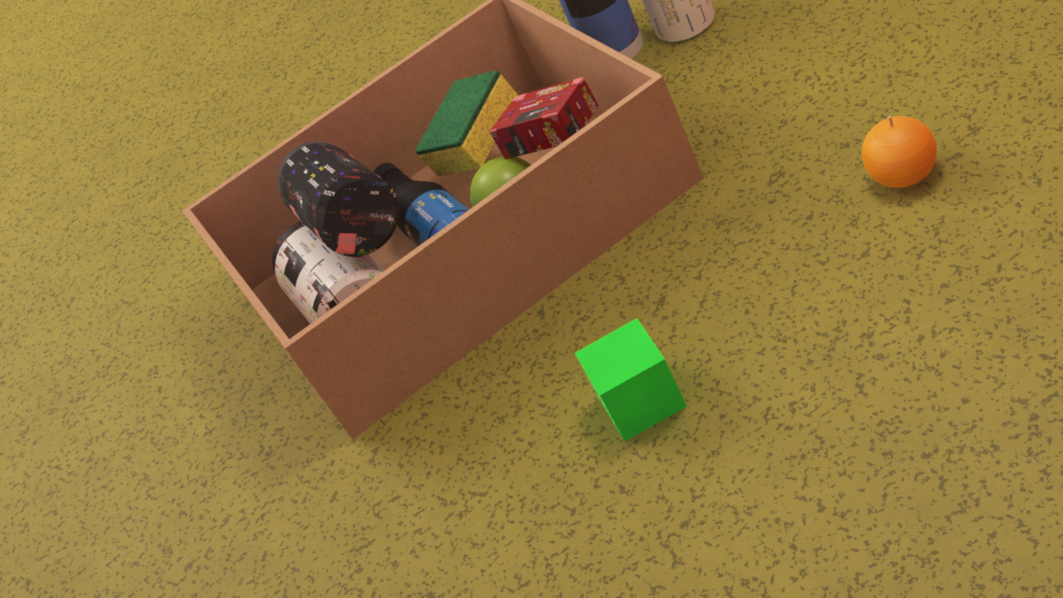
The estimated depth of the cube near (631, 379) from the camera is one hundred one centimetres.
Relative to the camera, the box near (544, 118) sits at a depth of one hundred twenty-one centimetres.
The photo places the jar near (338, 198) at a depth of one hundred sixteen centimetres.
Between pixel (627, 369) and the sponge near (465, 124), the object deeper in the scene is the sponge near (465, 124).
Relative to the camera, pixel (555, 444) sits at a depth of one hundred seven centimetres.
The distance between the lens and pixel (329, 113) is one hundred thirty-five centimetres.
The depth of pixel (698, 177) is one hundred twenty-three centimetres.
